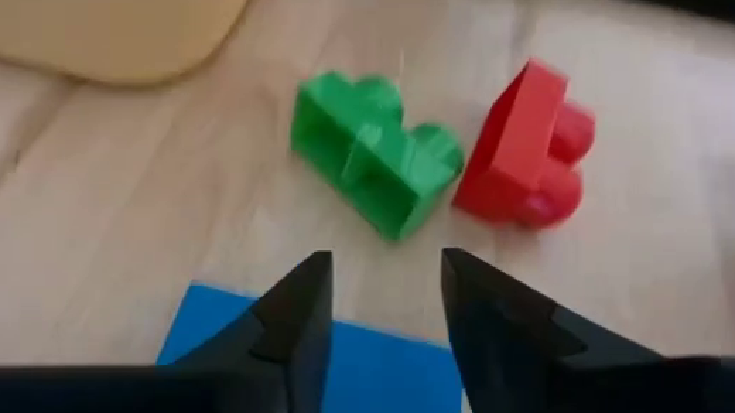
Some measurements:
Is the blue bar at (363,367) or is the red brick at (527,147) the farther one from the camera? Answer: The red brick
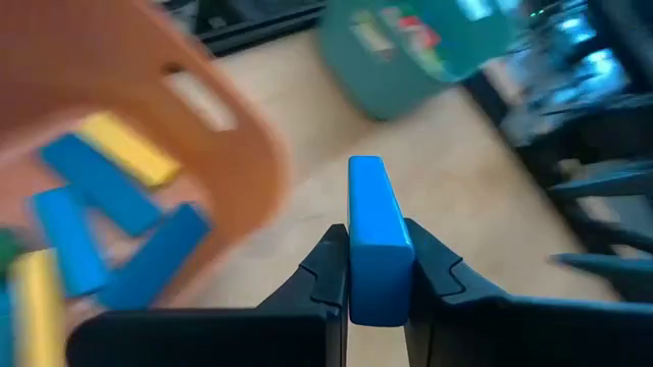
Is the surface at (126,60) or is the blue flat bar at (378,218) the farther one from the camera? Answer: The surface at (126,60)
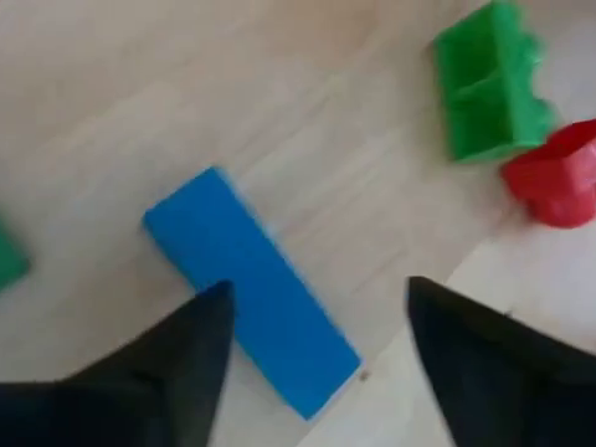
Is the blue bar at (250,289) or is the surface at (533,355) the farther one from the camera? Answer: The blue bar at (250,289)
